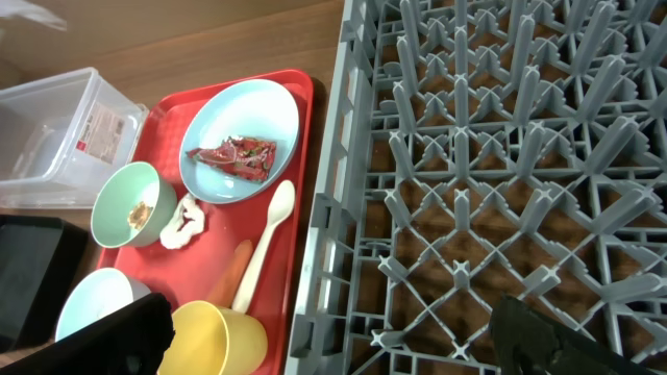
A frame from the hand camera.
<question>Depth to the red candy wrapper, please.</question>
<answer>16.8 inches</answer>
<question>Tell me which of the orange carrot and the bowl located at (x=251, y=110) is more distant from the lens.</question>
<answer>the bowl</answer>
<question>I'd like to know the width of the bowl located at (x=251, y=110).</question>
<answer>7.2 inches</answer>
<question>Is the width of the red candy wrapper above 1 inch?</question>
<answer>yep</answer>
<question>Give me the direct distance from the red candy wrapper located at (x=244, y=156) to the bowl located at (x=251, y=110).</question>
<answer>3.2 inches</answer>
